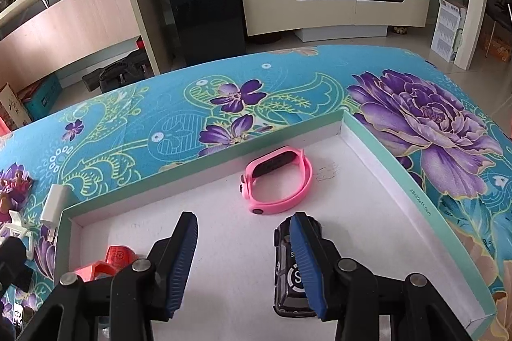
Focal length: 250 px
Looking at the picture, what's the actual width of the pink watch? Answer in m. 0.063
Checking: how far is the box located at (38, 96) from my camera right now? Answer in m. 1.177
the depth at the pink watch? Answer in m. 0.214
